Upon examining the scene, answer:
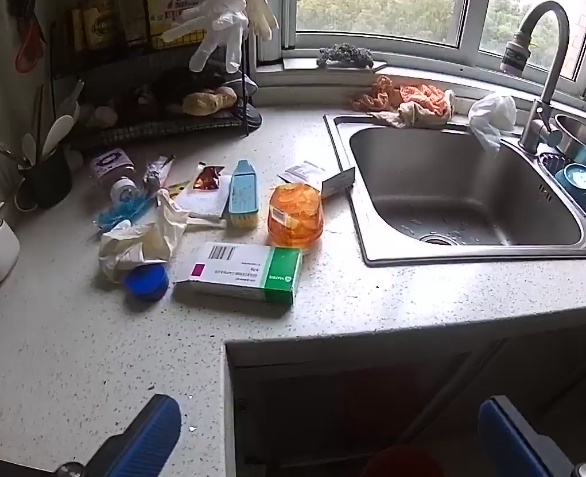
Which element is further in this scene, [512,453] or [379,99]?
[379,99]

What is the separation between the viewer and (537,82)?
77.0 cm

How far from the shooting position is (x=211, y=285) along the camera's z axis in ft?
1.13

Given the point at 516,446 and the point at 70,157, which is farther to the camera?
the point at 70,157

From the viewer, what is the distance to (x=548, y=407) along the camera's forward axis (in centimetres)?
77.8

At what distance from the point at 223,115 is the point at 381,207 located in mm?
391

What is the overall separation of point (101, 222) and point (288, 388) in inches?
13.34

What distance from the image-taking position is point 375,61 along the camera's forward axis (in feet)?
2.36

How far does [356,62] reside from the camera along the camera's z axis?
0.67 metres

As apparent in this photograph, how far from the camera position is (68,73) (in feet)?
1.76

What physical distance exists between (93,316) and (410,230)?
614 mm

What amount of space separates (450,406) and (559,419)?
0.72m

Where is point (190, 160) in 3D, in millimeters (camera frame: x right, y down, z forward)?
(-171, -133, 563)

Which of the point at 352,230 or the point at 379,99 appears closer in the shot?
the point at 352,230

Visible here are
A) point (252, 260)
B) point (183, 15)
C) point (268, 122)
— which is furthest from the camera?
point (268, 122)

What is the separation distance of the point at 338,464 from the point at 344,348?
0.72 m

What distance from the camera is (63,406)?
26.4 cm

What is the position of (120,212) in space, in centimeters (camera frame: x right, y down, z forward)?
(-23.5, -4.3, 44.1)

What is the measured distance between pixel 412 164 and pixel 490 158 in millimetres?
181

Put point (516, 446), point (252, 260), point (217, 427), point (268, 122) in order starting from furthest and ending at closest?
point (268, 122)
point (252, 260)
point (217, 427)
point (516, 446)

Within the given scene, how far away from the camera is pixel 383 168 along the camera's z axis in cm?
72.3

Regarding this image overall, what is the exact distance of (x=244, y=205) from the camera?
1.403 feet

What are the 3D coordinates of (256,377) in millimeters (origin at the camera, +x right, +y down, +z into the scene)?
(-42, 151, 363)
